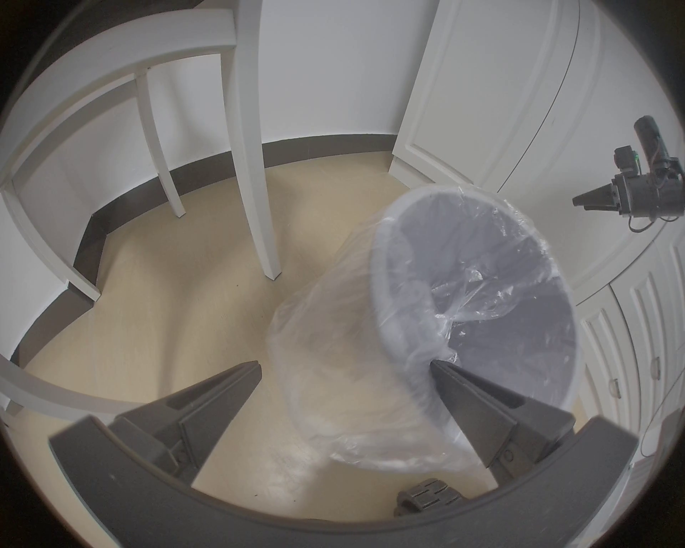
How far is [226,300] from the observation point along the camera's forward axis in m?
0.313

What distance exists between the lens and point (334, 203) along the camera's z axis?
1.710ft

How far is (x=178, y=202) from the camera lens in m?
0.378

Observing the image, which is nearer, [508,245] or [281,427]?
[508,245]

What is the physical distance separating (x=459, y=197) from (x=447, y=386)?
161 millimetres

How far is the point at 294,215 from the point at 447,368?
476mm

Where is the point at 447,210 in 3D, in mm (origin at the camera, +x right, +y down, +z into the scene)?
(101, -61, 156)

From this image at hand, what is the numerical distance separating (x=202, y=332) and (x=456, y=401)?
1.210 ft

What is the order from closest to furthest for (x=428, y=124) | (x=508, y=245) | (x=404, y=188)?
1. (x=508, y=245)
2. (x=428, y=124)
3. (x=404, y=188)

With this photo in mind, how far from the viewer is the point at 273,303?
0.328m

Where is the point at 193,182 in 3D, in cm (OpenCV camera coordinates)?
(-48.3, -29.8, 45.7)

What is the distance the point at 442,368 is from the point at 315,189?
58.6cm

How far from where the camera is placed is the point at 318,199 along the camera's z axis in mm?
523

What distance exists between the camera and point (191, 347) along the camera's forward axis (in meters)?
0.253

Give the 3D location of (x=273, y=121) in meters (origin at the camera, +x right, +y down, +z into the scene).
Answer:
(-0.226, -0.505, 0.473)

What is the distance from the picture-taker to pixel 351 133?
2.214 ft

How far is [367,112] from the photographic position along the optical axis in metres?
0.624

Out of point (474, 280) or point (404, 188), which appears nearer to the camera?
point (474, 280)

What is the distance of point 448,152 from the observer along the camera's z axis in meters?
0.457

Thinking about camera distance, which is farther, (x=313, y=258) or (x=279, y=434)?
(x=313, y=258)

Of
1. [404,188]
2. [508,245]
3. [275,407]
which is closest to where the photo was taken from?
[508,245]

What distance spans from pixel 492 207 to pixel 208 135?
69.2 centimetres

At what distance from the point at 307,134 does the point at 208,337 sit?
715 millimetres
